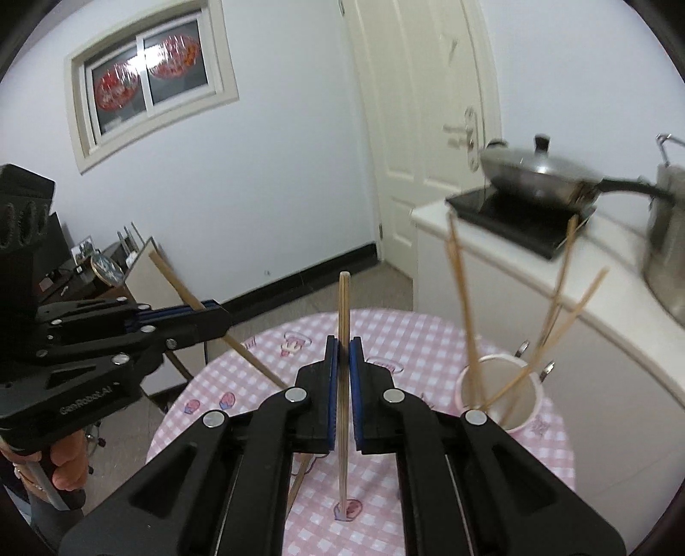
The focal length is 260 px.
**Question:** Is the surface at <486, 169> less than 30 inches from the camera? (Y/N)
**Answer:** Y

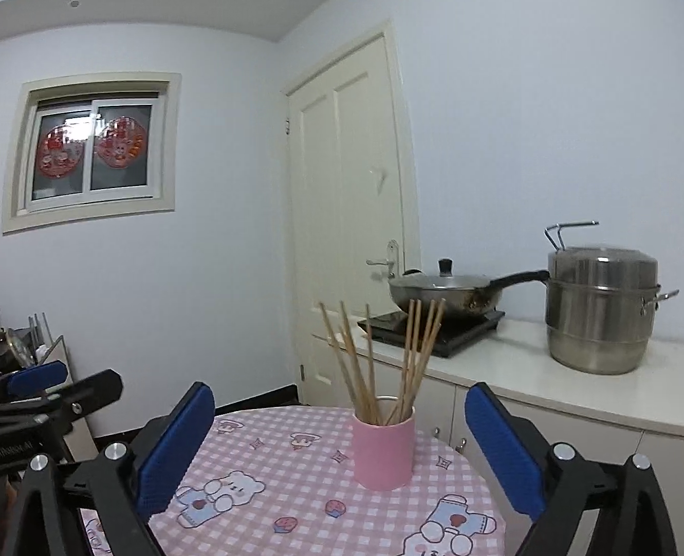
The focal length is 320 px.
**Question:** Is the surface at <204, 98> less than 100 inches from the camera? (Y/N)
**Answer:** Y

